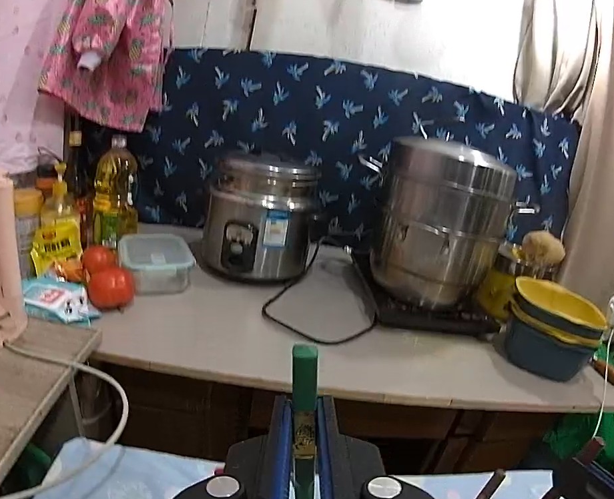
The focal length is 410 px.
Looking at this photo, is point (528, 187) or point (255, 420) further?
point (528, 187)

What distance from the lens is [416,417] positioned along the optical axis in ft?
2.448

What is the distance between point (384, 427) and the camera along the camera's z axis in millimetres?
743

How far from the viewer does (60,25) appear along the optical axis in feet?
2.311

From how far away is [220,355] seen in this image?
0.608m

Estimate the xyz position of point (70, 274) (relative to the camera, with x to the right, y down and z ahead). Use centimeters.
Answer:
(-44.2, 3.6, 67.8)

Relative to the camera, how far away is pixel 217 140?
1.054 metres

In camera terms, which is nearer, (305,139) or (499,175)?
(499,175)

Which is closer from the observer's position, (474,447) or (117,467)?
(117,467)

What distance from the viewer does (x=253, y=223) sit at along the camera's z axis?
812mm

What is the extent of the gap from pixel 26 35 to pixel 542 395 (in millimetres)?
1325

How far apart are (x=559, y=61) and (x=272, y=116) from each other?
852 millimetres

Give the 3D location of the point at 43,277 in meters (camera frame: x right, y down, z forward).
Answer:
(-0.491, 0.038, 0.652)

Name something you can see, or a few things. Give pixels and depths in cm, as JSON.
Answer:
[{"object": "green chopstick", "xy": [303, 401], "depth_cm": 10.5}]

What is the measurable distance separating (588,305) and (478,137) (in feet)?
1.767

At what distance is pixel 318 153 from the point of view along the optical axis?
41.88 inches

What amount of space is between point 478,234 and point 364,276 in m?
0.279

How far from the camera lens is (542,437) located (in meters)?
0.800
